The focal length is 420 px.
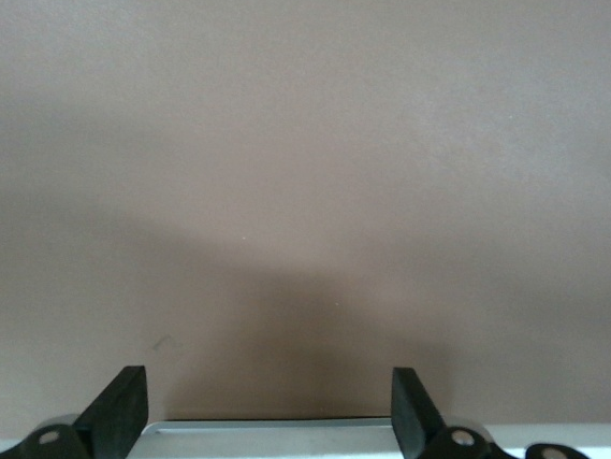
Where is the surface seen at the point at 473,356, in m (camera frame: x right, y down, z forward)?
(0.150, 0.114, 0.374)

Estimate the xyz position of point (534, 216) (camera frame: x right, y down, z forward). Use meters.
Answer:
(0.188, -0.011, 0.345)

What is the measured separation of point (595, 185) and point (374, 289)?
7.79 inches

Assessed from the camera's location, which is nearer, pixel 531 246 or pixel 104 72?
pixel 104 72

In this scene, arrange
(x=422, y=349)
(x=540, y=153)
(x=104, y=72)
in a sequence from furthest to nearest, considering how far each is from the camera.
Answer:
(x=422, y=349), (x=540, y=153), (x=104, y=72)

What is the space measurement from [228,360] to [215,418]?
0.204 feet

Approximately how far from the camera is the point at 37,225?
0.332m

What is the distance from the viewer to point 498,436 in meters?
0.378

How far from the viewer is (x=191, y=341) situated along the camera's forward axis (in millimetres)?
361

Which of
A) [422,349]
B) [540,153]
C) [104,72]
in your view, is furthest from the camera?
[422,349]

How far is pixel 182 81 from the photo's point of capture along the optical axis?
311 mm

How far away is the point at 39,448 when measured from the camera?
0.098 metres

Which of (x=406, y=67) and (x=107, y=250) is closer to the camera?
(x=406, y=67)

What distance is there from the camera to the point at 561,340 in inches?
14.70

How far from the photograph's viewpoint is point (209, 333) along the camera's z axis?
1.182 ft

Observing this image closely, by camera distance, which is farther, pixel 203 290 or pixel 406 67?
pixel 203 290

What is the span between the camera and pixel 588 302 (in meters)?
0.366

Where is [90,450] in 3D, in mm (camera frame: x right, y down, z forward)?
(-60, 61, 112)

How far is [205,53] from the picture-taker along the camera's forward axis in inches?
12.08

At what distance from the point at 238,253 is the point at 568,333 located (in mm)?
300

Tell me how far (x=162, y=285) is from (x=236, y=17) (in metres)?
0.218

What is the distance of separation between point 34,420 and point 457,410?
1.291 feet

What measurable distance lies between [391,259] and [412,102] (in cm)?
12.6
